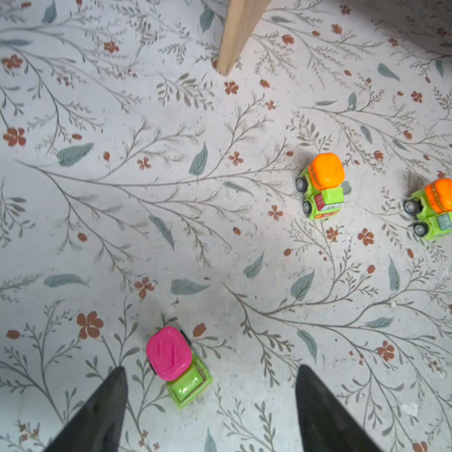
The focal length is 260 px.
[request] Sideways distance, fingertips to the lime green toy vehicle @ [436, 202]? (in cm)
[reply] right by 21.4 centimetres
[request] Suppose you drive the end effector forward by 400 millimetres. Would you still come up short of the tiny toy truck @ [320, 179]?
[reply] no
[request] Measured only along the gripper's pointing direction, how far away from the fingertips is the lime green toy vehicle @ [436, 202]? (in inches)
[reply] 6.5 inches
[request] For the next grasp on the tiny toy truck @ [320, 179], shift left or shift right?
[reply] right
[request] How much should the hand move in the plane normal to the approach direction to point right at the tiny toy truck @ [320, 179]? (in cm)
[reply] right by 9.7 centimetres; up by 2.4 centimetres
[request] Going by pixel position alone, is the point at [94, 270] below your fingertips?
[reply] no
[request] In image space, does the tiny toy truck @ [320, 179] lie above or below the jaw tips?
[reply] above
